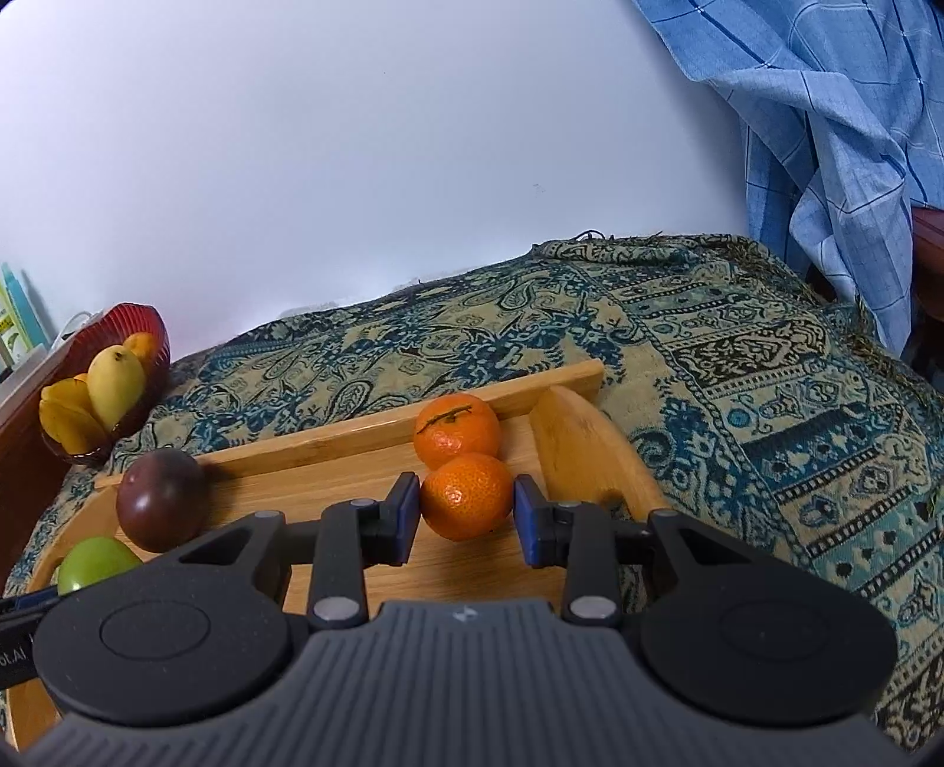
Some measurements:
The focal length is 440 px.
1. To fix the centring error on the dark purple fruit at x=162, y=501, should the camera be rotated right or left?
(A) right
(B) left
B
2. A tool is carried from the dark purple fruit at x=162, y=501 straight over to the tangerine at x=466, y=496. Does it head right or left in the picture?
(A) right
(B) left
A
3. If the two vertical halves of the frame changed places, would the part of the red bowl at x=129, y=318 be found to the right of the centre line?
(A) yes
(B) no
A
